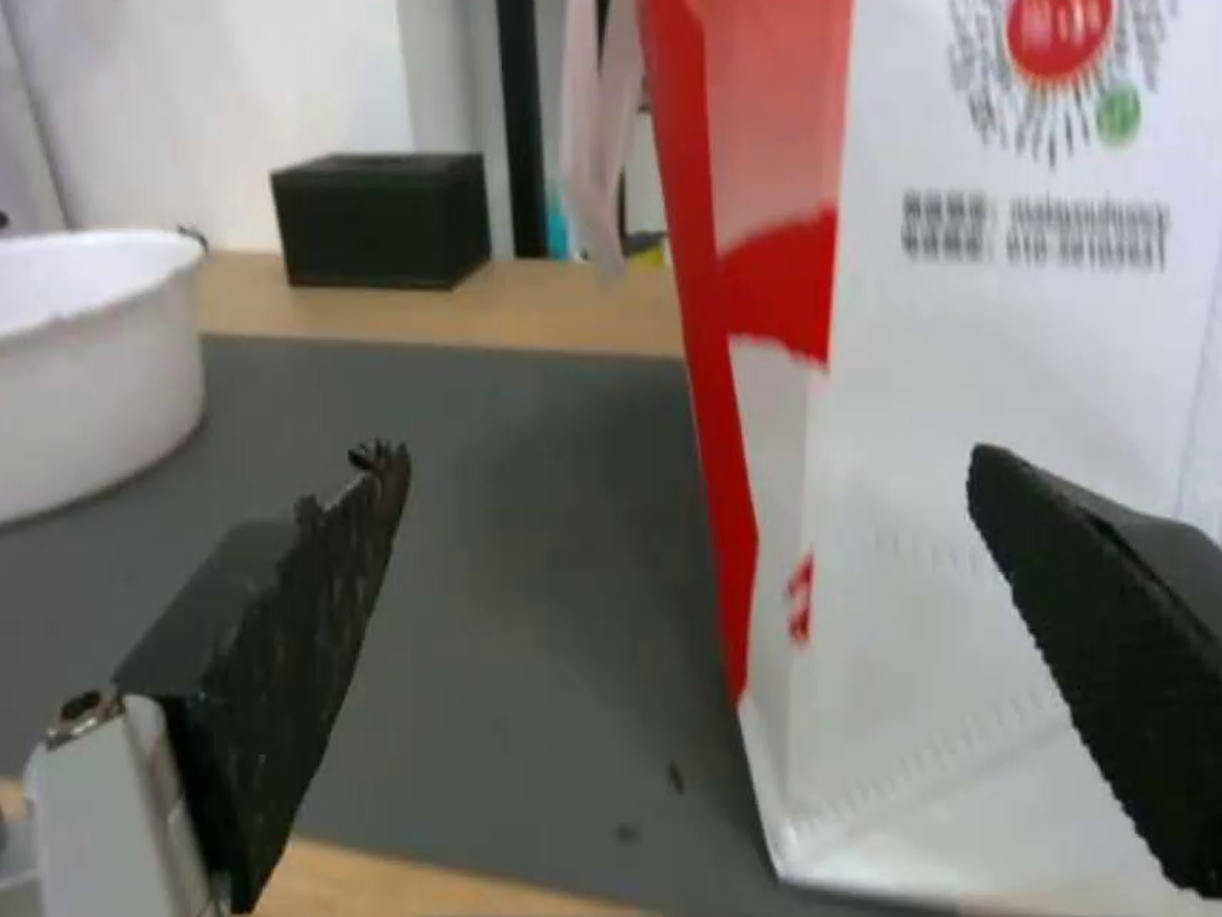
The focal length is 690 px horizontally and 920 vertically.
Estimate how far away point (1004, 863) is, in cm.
22.4
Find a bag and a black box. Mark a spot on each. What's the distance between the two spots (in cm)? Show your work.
Bag: pixel (988, 200), depth ≈ 17.2 cm
Black box: pixel (365, 221), depth ≈ 74.3 cm
Offset across the image ≈ 41.3 cm
Depth offset = 74.3 − 17.2 = 57.1 cm
Total distance = √(offset across the image² + depth offset²) = √(41.3² + 57.1²) = 70.5 cm
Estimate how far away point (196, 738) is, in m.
0.07
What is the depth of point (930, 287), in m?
0.18
